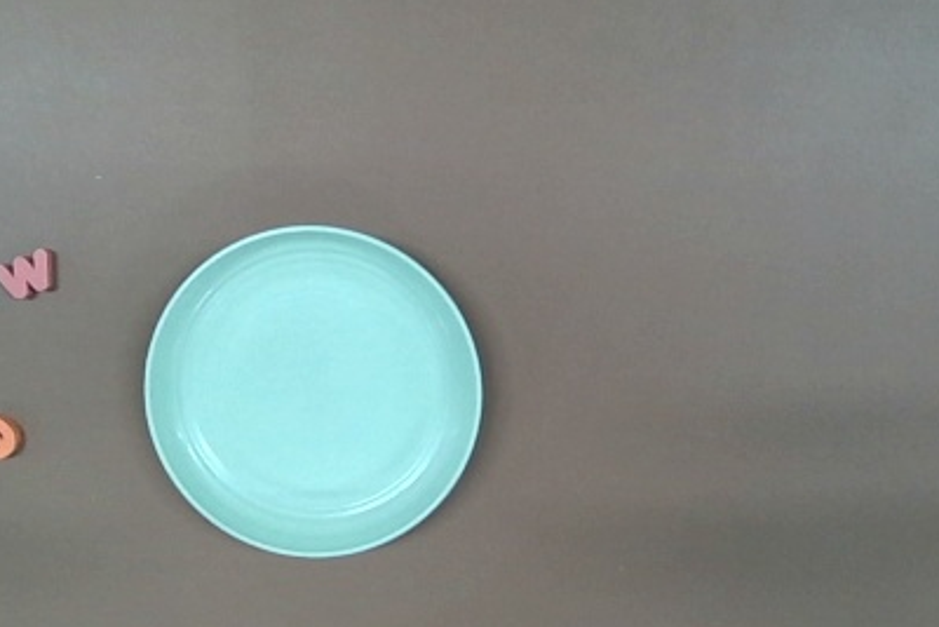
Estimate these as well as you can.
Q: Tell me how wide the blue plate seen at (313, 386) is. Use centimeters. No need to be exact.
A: The blue plate seen at (313, 386): about 20 cm.
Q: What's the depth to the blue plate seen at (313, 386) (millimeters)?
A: Depth: 554 mm.
